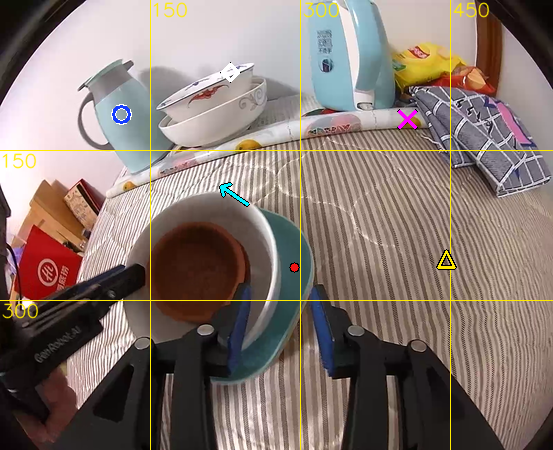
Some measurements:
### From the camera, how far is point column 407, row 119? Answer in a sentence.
Measured from the camera, point column 407, row 119 is 23.3 centimetres away.

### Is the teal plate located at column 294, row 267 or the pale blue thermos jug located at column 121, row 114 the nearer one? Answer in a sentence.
Weighing the teal plate located at column 294, row 267 against the pale blue thermos jug located at column 121, row 114 for camera distance, the nearer is the teal plate.

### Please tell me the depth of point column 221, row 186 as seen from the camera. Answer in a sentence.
In camera coordinates, point column 221, row 186 has a depth of 26.3 centimetres.

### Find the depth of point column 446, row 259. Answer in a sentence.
Measured from the camera, point column 446, row 259 is 15.3 centimetres away.

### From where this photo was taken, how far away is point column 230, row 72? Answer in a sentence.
The z-distance from the camera to point column 230, row 72 is 31.4 centimetres.

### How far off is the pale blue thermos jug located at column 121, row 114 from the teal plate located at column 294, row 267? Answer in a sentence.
The direct distance between the teal plate located at column 294, row 267 and the pale blue thermos jug located at column 121, row 114 works out to 38.9 centimetres.

